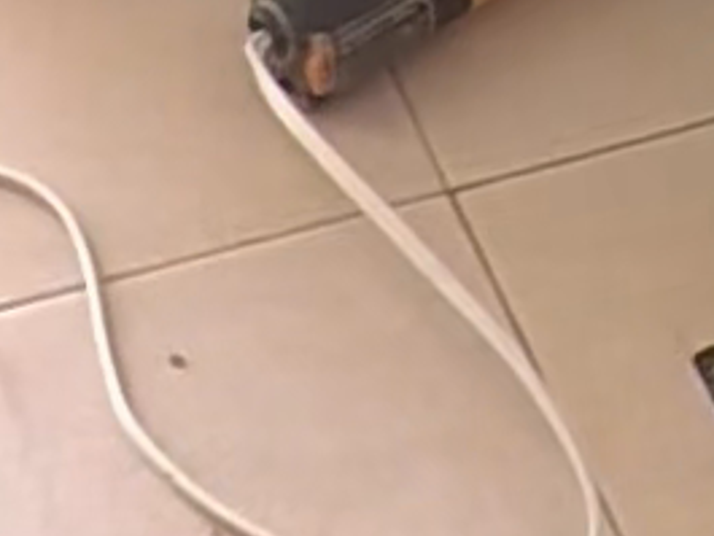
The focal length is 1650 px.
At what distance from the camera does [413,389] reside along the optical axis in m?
0.612

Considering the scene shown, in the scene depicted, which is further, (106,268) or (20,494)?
(106,268)

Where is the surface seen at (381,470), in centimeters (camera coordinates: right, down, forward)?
(0.9, 7.2, 59.3)

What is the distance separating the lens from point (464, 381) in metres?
0.609

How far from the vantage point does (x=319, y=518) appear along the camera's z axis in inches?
22.98

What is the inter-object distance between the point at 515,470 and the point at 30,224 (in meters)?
0.233

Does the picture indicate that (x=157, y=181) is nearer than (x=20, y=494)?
No

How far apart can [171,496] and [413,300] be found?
0.119 meters

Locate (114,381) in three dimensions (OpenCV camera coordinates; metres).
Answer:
(-0.091, 0.043, 0.633)

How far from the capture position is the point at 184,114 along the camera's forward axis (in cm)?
71.2

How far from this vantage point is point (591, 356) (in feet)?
2.055

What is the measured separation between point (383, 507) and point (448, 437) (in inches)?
1.41

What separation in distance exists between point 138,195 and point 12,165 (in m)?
0.056

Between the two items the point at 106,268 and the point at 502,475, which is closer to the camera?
the point at 502,475

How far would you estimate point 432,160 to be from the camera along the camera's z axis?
27.47 inches

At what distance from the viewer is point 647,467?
0.596 metres

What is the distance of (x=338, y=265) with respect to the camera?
0.663 m

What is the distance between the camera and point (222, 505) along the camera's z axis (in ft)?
1.943

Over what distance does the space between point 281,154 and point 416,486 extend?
171 millimetres

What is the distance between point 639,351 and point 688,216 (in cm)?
7.5

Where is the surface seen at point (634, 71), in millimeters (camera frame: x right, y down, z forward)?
(122, -86, 717)
